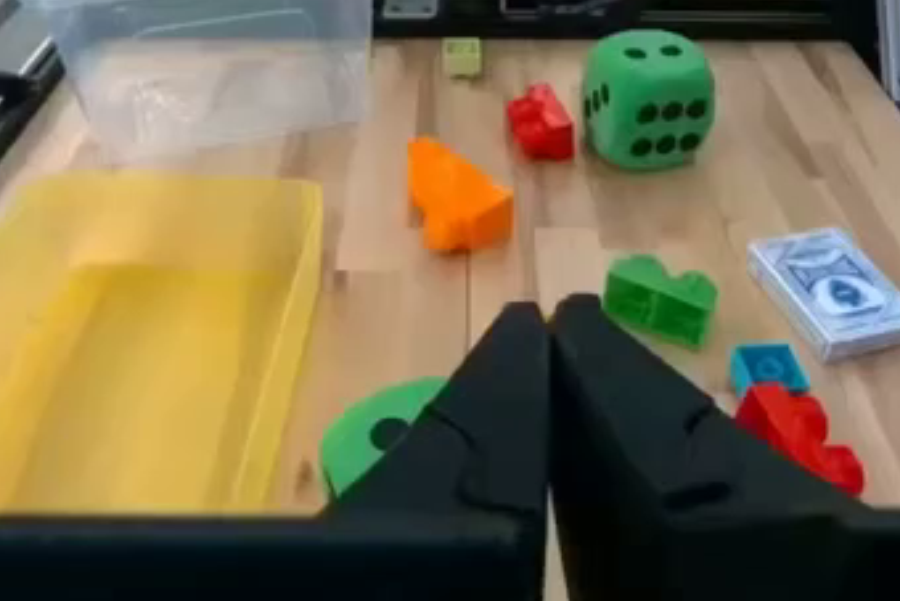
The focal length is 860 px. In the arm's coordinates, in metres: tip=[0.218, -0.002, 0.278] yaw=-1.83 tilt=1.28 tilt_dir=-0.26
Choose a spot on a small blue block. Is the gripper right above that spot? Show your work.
Small blue block: pixel (763, 361)
Where the gripper would land: below the picture
Offset right in the picture ≈ 0.154 m
Offset up in the picture ≈ 0.241 m
Picture right, in the arm's axes = (cos(yaw), sin(yaw)) = (cos(-1.83), sin(-1.83)) = (-0.256, -0.967)
Picture up, in the arm's axes = (-sin(yaw), cos(yaw)) = (0.967, -0.256)
Move = offset right × picture right + offset up × picture up = 0.154 × (-0.256, -0.967) + 0.241 × (0.967, -0.256) = (0.194, -0.211) m
Target = tip + move = (0.218, -0.002) + (0.194, -0.211) = (0.412, -0.213) m
Length of the move = √(0.194² + (-0.211)²) = 0.287 m
Lined up (within 0.02 m)? 0.287 ≥ 0.02, so no
